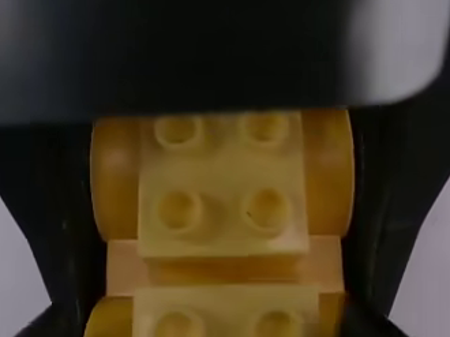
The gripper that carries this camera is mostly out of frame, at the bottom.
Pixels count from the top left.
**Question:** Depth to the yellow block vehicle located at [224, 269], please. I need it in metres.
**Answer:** The yellow block vehicle located at [224, 269] sits 0.099 metres from the camera.

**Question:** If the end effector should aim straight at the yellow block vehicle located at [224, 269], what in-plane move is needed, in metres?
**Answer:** Aiming the tool tip at the yellow block vehicle located at [224, 269] without moving forward requires 0.003 metres right and 0.007 metres up.

